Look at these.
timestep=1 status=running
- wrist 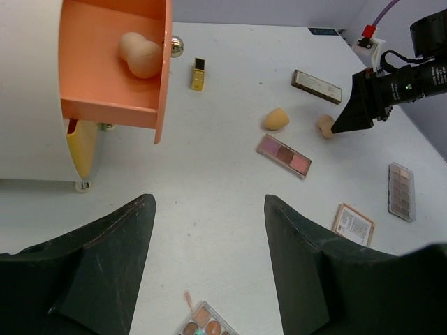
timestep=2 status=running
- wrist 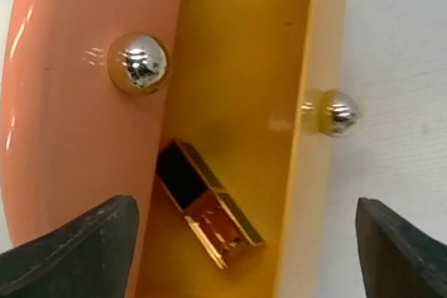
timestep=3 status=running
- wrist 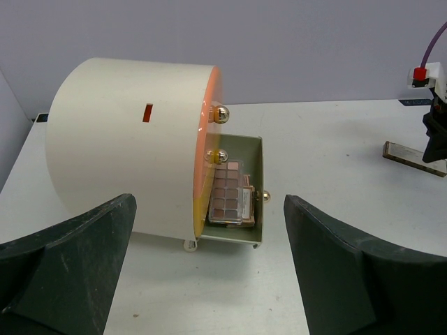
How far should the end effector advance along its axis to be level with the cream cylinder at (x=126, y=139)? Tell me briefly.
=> About 121 mm.
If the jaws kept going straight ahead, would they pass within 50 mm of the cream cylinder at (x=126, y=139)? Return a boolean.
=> False
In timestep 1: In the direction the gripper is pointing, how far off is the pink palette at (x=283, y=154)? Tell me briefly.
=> 279 mm.
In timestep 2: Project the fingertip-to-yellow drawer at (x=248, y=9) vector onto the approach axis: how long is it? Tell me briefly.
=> That'd be 169 mm.
